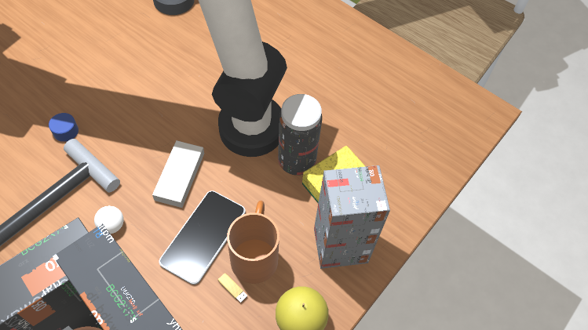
Tell me if the ball at <109, 219> is farther away than the box at <350, 215>. (yes/no) Answer: yes
Report the depth value at the plug at <232, 288>. (in cm) Round it. Answer: Roughly 87cm from the viewpoint.
Nearer to camera: point <317, 174>, or point <468, 277>? Answer: Going with point <317, 174>.
Report the point-to-point distance between the box at <350, 215> and the plug at <232, 288>. (in cm) Round it. Answer: I get 24cm.
